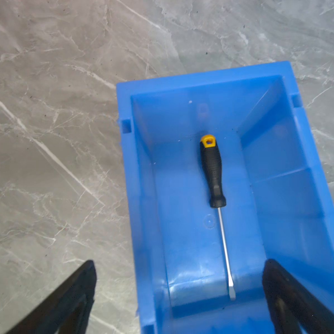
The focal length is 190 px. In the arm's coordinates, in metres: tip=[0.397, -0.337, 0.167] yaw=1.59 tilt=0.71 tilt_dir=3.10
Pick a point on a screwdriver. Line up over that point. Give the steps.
Screwdriver: at (213, 173)
Going straight down, the gripper lands at: (173, 237)
Error right in the picture: about 0.047 m
Error up in the picture: about 0.072 m
Picture right, in the arm's axes = (cos(yaw), sin(yaw)) = (cos(1.59), sin(1.59)) = (-0.019, 1.000)
Picture up, in the arm's axes = (-sin(yaw), cos(yaw)) = (-1.000, -0.019)
Move = error right * picture right + error up * picture up = 0.047 * (-0.019, 1.000) + 0.072 * (-1.000, -0.019) = (-0.073, 0.046) m
Goal = tip + move = (0.397, -0.337) + (-0.073, 0.046) = (0.324, -0.291) m
Length of the move = sqrt((-0.073)^2 + 0.046^2) = 0.086 m
Already lined up (within 0.02 m)? 0.086 >= 0.02, so no
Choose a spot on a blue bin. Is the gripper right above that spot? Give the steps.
Blue bin: at (293, 202)
Going straight down, the gripper lands at: (173, 237)
Error right in the picture: about 0.108 m
Error up in the picture: about 0.035 m
Picture right, in the arm's axes = (cos(yaw), sin(yaw)) = (cos(1.59), sin(1.59)) = (-0.019, 1.000)
Picture up, in the arm's axes = (-sin(yaw), cos(yaw)) = (-1.000, -0.019)
Move = error right * picture right + error up * picture up = 0.108 * (-0.019, 1.000) + 0.035 * (-1.000, -0.019) = (-0.037, 0.107) m
Goal = tip + move = (0.397, -0.337) + (-0.037, 0.107) = (0.360, -0.230) m
Length of the move = sqrt((-0.037)^2 + 0.107^2) = 0.113 m
Lined up (within 0.02 m)? 0.113 >= 0.02, so no
